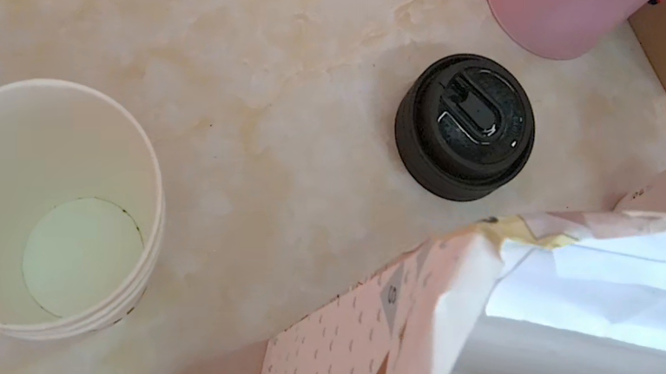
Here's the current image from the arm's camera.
Judging by the image, how wide do you think the black lid seen at <464, 130> is?
[a] 168 millimeters [b] 87 millimeters
[b]
Of the two, the black lid seen at <464, 130> and the cup seen at <42, 145>, which is closest to the camera?
[a] the black lid [b] the cup
[b]
